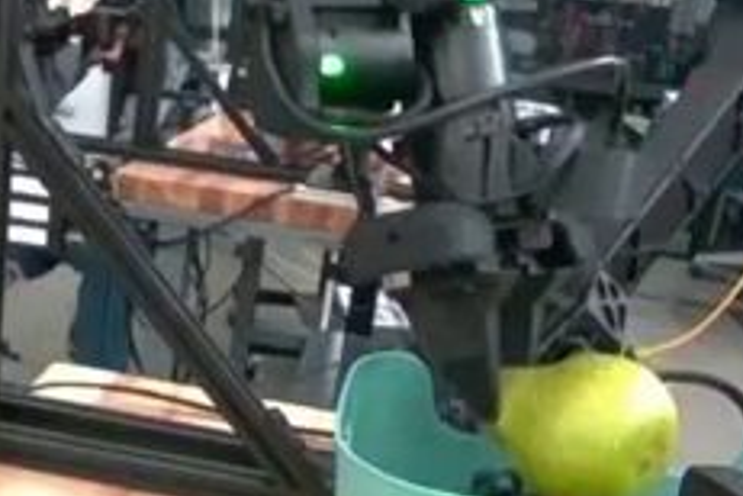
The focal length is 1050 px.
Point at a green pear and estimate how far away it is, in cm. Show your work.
Location: (590, 410)
Edges: (496, 431), (677, 431)
Span in pixels = 677 - 496 = 181 px
True span ≈ 8.3 cm
Depth = focal length · true span / span in pixels = 1050 · 8.3 / 181 = 48.1 cm
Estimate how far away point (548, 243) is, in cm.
50.6
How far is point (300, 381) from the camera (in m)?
2.776
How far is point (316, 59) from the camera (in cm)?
47.5
